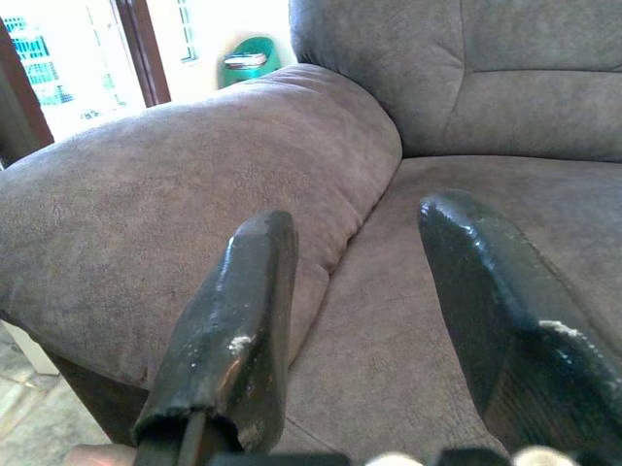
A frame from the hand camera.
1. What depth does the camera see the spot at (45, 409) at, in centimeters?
76.9 cm
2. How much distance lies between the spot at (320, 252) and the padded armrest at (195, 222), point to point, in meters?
0.109 m
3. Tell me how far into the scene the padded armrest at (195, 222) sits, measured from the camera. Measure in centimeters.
25.4 cm
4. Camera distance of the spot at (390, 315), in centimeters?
30.5 cm
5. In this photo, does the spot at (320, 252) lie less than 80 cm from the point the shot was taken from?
yes
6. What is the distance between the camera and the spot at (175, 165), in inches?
11.2 in
